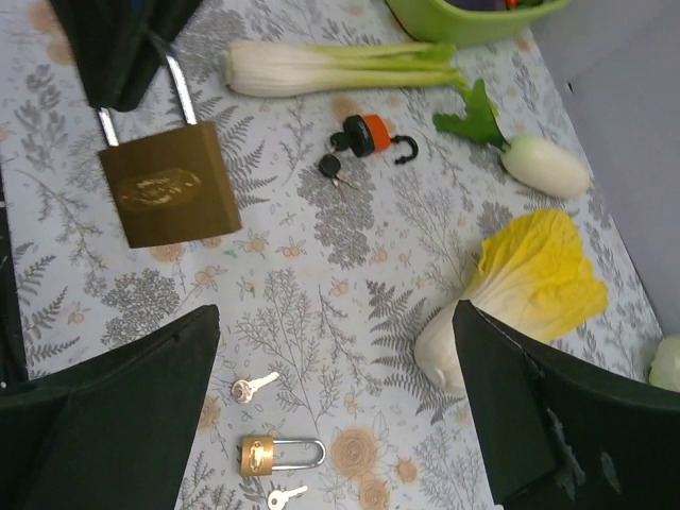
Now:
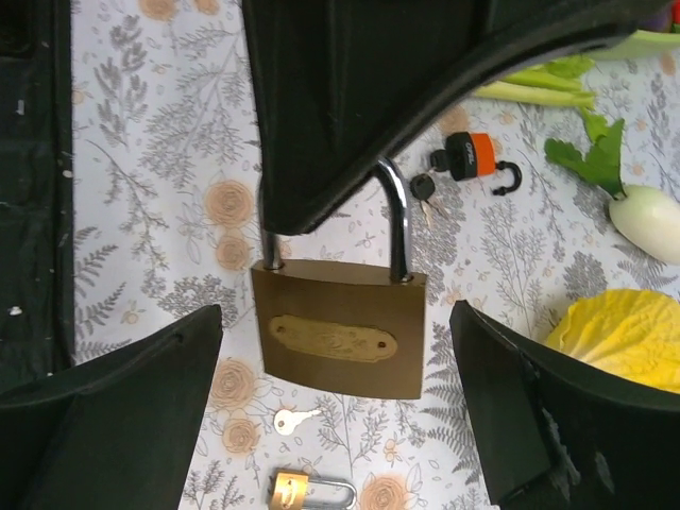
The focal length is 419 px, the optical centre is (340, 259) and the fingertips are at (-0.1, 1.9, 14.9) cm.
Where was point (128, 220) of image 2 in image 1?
[62, 232]
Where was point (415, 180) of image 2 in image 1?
[322, 160]
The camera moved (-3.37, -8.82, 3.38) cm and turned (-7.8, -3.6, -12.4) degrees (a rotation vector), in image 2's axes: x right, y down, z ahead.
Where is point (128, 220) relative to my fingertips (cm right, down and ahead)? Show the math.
Same point in image 1: (62, 232)
Lens distortion: small
Without the rotation = (62, 232) rotated by (7.8, 3.6, 12.4) degrees = (109, 120)
Parallax in y = 120 − 220 = -100 px
Pixels from centre = 120 − 259 = -139 px
Depth = (focal length × move down − pixels from centre × move ahead) ÷ parallax = (419 × (-8.82) − (-139) × 3.38) ÷ (-100) = (-3695.58 − (-469.82)) ÷ (-100) = -3225.76 ÷ (-100) = 32.3 cm
Right of the camera ≈ -16.5 cm
Down from the camera ≈ -3.0 cm
Offset = (right, down, depth) − fingertips = (-16.5, -3.0, 32.3) − (-0.1, 1.9, 14.9) = (-16.4, -4.9, 17.4) cm
Would the fingertips close on that exact spot? no
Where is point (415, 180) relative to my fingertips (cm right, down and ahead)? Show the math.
Same point in image 1: (322, 160)
Lens distortion: small
Without the rotation = (322, 160) rotated by (7.8, 3.6, 12.4) degrees = (377, 99)
Parallax in y = 99 − 180 = -81 px
Pixels from centre = 99 − 259 = -160 px
Depth = (focal length × move down − pixels from centre × move ahead) ÷ parallax = (419 × (-8.82) − (-160) × 3.38) ÷ (-81) = (-3695.58 − (-540.8)) ÷ (-81) = -3154.78 ÷ (-81) = 38.9 cm
Right of the camera = (x − centre x) × depth ÷ focal length = (415 − 340) × 38.9 ÷ 419 = 7.0 cm
Down from the camera = (y − centre y) × depth ÷ focal length = (180 − 259) × 38.9 ÷ 419 = -7.3 cm
Offset = (right, down, depth) − fingertips = (7.0, -7.3, 38.9) − (-0.1, 1.9, 14.9) = (7.1, -9.2, 24.0) cm
Would the fingertips close on that exact spot? no
